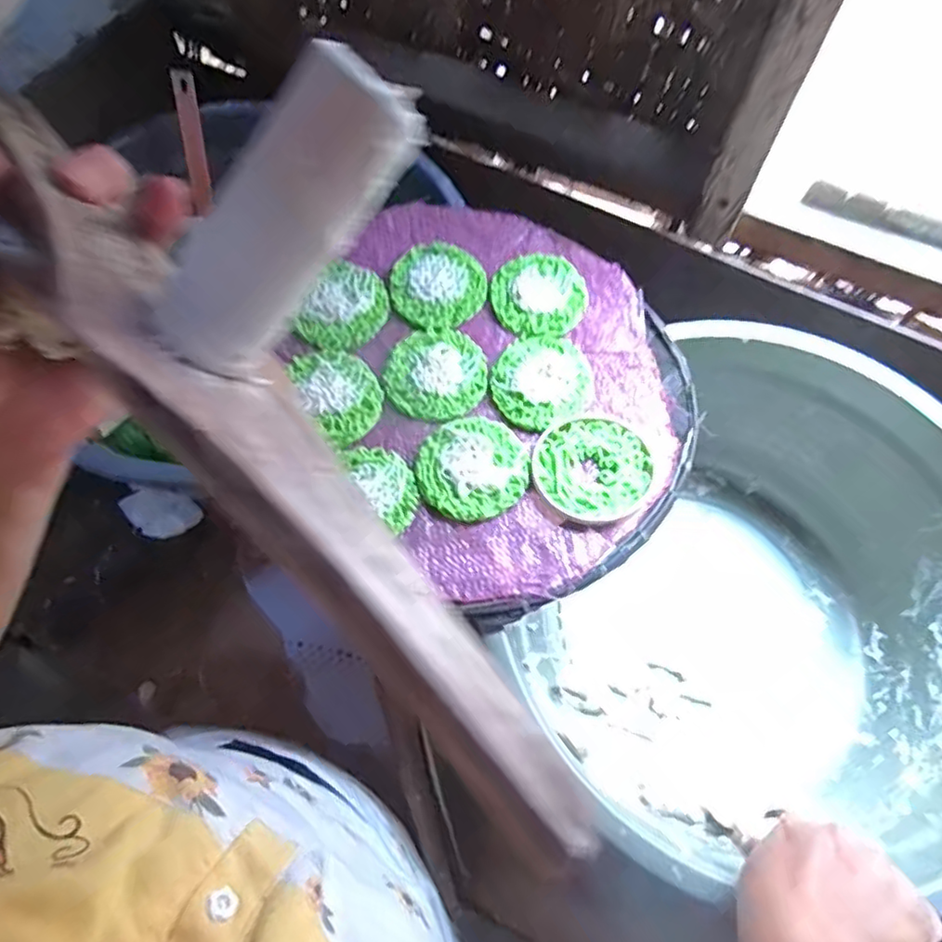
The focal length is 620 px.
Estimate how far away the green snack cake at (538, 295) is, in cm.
51.7
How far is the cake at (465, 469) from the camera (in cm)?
44.7
